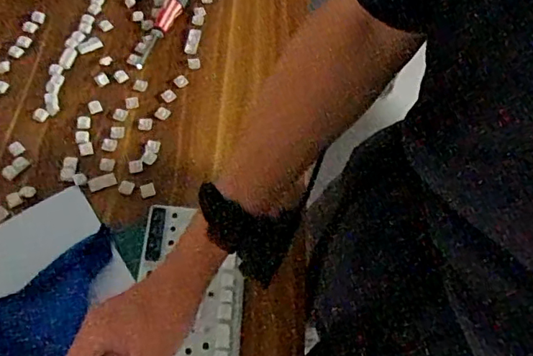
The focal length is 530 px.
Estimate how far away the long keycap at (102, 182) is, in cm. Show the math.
Edges: (88, 187), (116, 178)
True size ≈ 4.0 cm
Size in pixels = √((116 - 88)² + (187 - 178)²) = 29 px
Distance from the camera = focal length · true size / size in pixels = 530 · 4.0 / 29 = 73.1 cm
